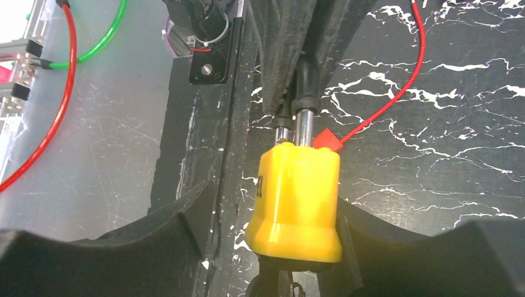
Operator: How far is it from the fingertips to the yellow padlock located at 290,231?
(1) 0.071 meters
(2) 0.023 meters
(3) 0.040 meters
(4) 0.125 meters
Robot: 1
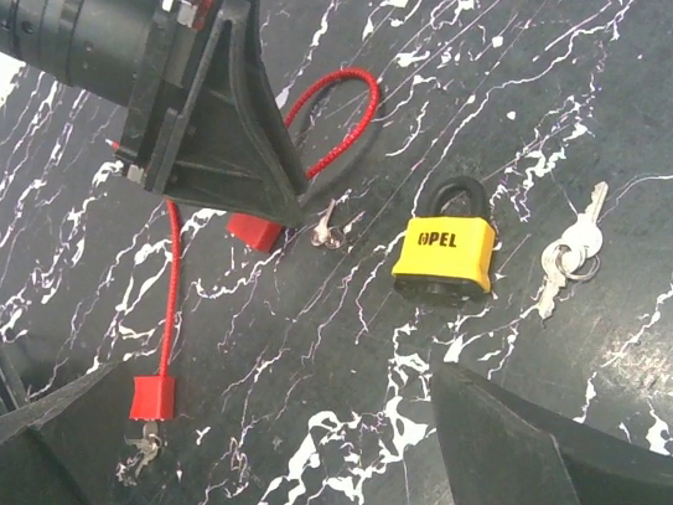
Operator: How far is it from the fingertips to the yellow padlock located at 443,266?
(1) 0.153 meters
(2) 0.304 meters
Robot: 1
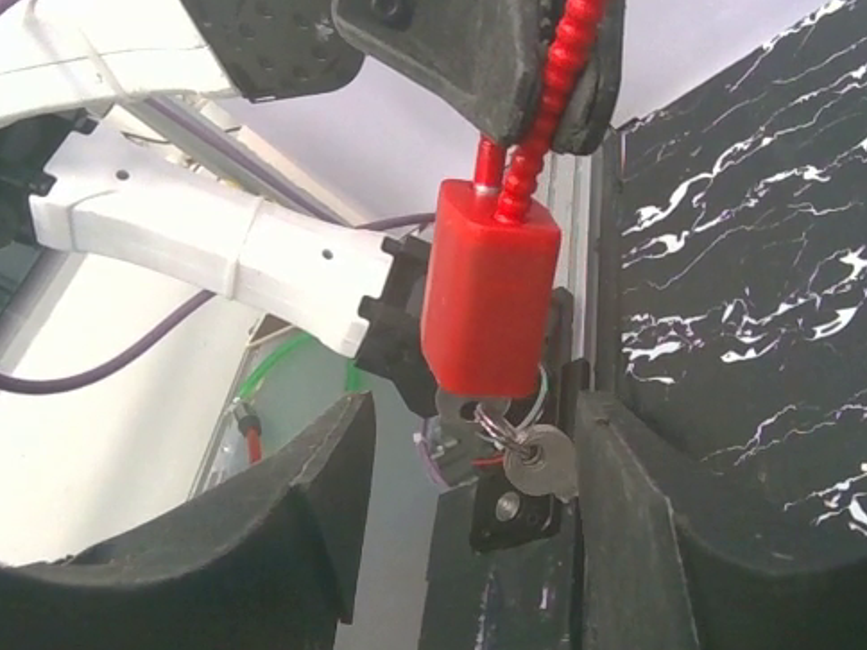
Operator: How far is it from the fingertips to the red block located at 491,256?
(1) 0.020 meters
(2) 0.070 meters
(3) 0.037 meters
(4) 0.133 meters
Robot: 3
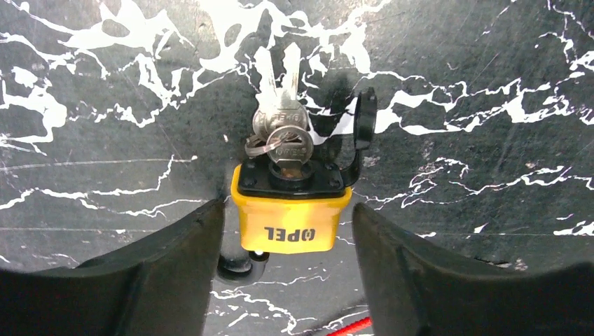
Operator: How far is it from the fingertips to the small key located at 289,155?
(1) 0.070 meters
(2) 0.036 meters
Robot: 2
